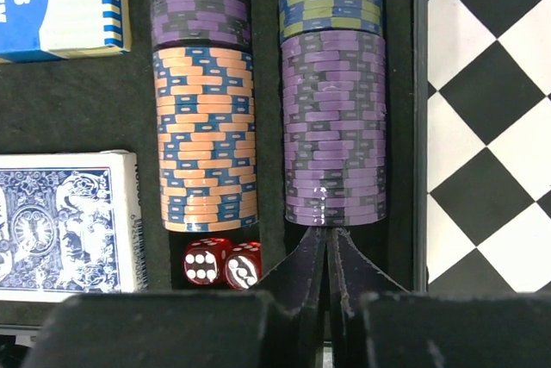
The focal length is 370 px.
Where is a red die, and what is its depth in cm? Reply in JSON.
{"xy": [209, 251], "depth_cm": 16.2}
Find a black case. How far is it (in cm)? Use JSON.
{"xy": [70, 105], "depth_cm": 15.9}
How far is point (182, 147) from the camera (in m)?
0.135
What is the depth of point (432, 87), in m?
0.188
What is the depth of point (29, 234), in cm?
16.0
